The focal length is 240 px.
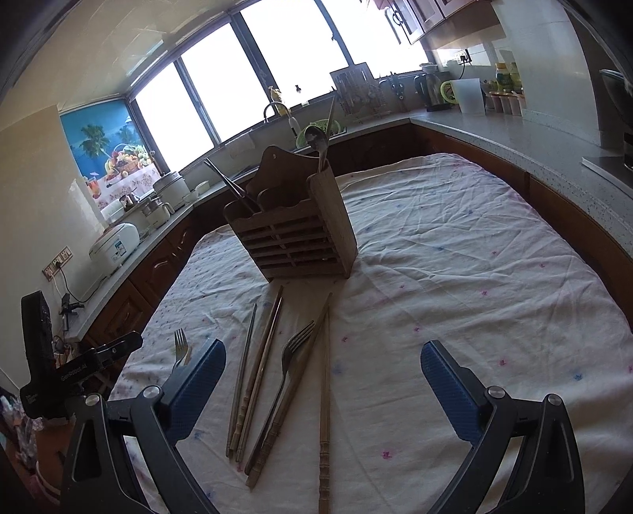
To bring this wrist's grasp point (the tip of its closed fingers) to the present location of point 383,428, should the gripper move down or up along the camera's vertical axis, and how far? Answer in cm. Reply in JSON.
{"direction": "down", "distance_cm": 8.6}

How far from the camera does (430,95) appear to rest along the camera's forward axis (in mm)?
943

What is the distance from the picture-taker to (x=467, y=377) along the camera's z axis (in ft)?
0.236

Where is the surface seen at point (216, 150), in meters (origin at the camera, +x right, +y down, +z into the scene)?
(-0.926, -1.069, 1.812)

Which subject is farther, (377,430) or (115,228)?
(115,228)

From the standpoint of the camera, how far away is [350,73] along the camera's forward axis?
117.4cm

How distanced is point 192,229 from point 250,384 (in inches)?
56.66

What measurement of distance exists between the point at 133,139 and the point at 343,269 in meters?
2.550

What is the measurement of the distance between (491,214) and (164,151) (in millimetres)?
2657

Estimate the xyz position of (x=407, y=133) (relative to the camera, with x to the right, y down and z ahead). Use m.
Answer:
(0.445, -0.715, 1.057)

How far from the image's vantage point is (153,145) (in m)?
1.771

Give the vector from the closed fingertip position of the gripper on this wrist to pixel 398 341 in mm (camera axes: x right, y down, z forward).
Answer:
(71, 30, 87)

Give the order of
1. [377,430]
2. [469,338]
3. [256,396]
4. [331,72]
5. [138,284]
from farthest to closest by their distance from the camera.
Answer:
[331,72]
[138,284]
[256,396]
[469,338]
[377,430]

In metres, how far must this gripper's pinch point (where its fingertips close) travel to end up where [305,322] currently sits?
0.158

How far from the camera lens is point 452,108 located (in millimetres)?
946

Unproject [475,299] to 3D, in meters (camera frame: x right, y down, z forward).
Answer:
(0.154, 0.028, 0.208)

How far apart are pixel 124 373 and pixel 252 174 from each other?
3.977ft

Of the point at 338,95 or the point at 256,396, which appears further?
the point at 338,95

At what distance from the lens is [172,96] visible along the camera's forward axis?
1511 millimetres

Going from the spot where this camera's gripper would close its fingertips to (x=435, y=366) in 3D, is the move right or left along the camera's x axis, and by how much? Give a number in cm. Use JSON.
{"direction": "right", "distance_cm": 4.8}

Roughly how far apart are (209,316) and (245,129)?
1.942 m

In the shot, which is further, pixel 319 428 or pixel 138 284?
pixel 138 284

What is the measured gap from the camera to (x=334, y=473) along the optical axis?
139 mm

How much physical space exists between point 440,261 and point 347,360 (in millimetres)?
161

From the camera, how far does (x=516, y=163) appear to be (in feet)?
1.061

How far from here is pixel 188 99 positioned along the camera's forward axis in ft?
5.075

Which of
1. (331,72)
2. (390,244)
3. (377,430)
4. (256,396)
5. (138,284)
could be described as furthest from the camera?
(331,72)
